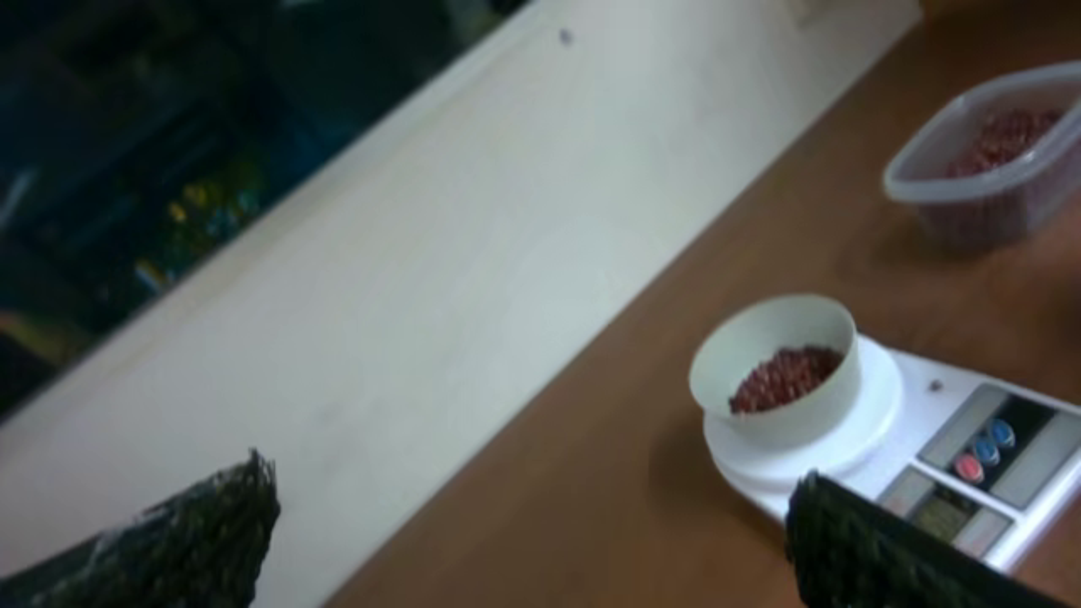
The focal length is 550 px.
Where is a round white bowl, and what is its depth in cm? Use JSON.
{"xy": [794, 321], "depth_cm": 41.3}
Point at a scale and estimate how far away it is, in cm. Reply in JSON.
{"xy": [951, 446], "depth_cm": 31.9}
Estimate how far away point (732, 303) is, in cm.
60.4
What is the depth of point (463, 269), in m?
0.68
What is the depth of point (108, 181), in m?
0.94
